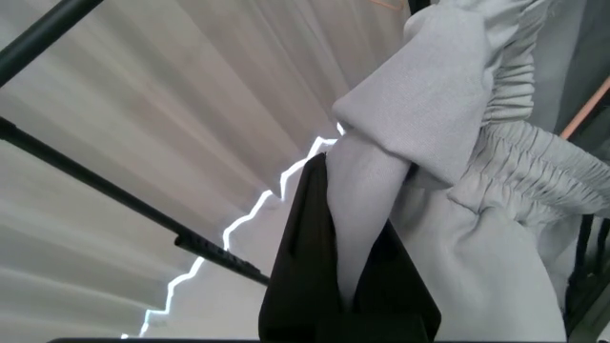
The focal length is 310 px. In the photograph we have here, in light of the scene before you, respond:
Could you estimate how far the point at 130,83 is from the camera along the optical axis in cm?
101.5

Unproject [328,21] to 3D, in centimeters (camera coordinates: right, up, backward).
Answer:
(11.1, 63.0, -128.5)

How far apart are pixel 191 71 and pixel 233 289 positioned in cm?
93.2

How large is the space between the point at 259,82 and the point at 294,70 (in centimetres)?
16.5

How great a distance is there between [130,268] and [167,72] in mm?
874

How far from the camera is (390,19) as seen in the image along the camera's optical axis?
1450mm

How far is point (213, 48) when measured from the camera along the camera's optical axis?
110.2 cm

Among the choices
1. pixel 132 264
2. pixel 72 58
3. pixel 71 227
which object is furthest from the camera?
pixel 132 264

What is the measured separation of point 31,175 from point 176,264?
0.732 m

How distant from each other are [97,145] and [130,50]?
33.8 centimetres

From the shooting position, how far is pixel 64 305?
1.233 metres

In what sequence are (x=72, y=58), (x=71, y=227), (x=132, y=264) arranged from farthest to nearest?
(x=132, y=264) > (x=71, y=227) > (x=72, y=58)

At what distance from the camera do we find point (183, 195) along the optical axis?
4.423ft

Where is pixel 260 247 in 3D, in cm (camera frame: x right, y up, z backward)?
(-19.0, -34.5, -144.9)

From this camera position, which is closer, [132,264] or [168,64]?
[168,64]

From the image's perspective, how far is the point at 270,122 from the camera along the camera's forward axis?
139.3 centimetres

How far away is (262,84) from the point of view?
1.278 meters

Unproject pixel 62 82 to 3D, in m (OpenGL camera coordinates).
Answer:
(-0.705, 0.268, -0.910)

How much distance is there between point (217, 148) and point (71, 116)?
0.511m

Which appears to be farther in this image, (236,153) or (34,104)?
(236,153)

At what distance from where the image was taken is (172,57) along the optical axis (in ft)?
3.426

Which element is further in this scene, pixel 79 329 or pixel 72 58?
pixel 79 329

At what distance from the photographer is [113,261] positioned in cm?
130.2
